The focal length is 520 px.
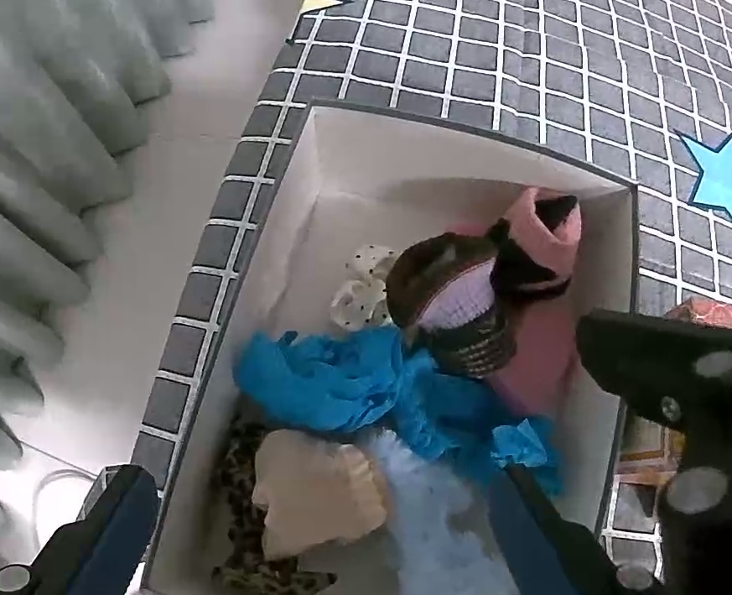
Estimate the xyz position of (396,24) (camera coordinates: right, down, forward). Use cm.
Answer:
(3.3, -25.7, 43.8)

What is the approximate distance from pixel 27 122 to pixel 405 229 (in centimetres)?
70.1

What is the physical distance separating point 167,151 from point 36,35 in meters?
0.438

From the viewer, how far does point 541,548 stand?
85mm

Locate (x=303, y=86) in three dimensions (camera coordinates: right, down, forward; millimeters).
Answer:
(-50, -180, 410)

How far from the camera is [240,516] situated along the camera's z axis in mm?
255

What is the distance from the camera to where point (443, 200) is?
356 millimetres

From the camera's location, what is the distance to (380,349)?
0.889 ft

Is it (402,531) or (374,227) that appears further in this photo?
(374,227)

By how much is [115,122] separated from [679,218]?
0.992 metres

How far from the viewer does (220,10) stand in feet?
3.958

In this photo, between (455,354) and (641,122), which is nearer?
(455,354)

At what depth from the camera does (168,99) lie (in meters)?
1.091

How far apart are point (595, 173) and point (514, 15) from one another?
0.270m

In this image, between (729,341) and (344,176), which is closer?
(729,341)

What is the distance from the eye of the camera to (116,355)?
892 mm

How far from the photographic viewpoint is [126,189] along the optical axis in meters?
0.986

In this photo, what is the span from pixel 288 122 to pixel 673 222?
33.1 centimetres

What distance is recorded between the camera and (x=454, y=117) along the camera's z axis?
403 millimetres

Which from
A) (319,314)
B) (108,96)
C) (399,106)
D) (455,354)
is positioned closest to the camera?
(455,354)

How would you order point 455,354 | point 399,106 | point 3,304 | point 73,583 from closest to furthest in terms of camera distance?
1. point 73,583
2. point 455,354
3. point 399,106
4. point 3,304

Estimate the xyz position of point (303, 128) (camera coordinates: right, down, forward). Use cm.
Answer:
(-3.5, -9.7, 28.5)

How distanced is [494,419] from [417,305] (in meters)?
0.089
